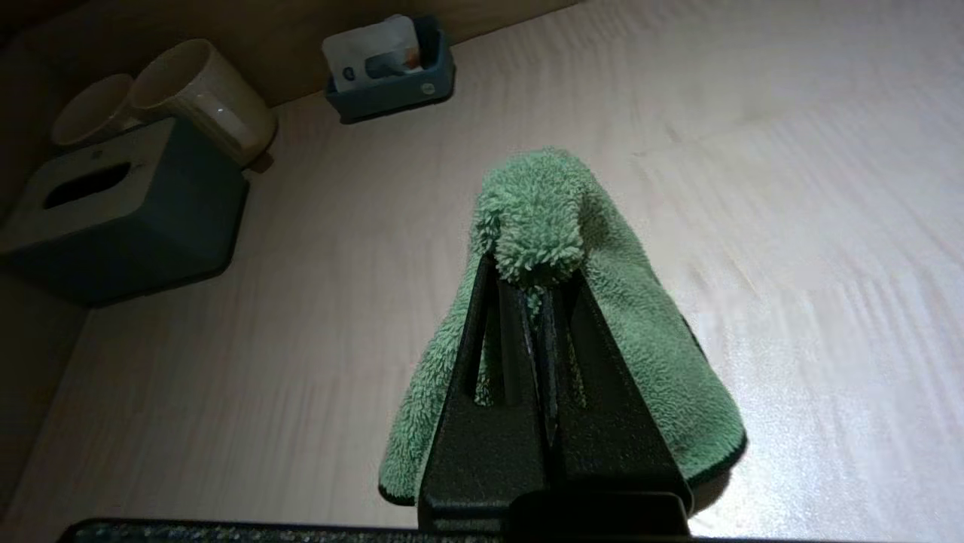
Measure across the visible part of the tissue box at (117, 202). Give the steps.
Real span ≈ 13.1 cm
Edges: (98, 144), (146, 291)
Span in pixels = sqrt((146 - 98)^2 + (291 - 144)^2) = 155 px
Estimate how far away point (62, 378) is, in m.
0.424
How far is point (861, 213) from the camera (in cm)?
28.5
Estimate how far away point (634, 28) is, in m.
0.422
